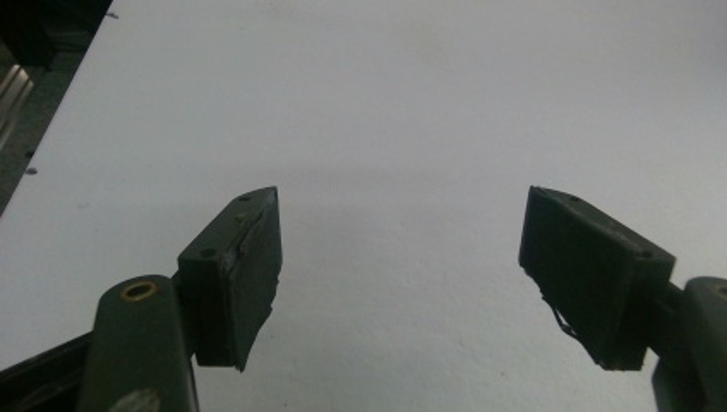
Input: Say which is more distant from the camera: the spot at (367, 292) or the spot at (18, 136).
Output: spot at (18, 136)
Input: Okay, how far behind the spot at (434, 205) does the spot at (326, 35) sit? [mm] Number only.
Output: 75
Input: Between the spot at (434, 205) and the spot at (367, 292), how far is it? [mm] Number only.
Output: 55
